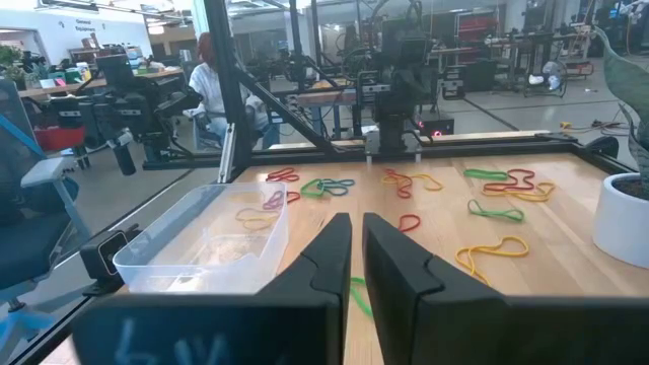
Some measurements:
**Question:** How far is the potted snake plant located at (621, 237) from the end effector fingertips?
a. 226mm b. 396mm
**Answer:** b.

